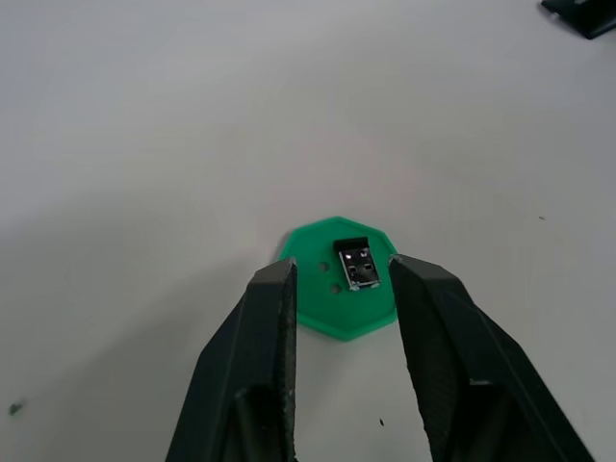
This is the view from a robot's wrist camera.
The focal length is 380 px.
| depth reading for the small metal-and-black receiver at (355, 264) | 14.0 centimeters |
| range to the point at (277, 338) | 6.5 centimeters |
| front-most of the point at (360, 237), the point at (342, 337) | the point at (342, 337) |
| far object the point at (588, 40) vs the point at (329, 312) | the point at (588, 40) |
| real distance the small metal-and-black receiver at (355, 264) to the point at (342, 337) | 2.8 centimeters |
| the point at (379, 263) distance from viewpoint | 14.6 centimeters |
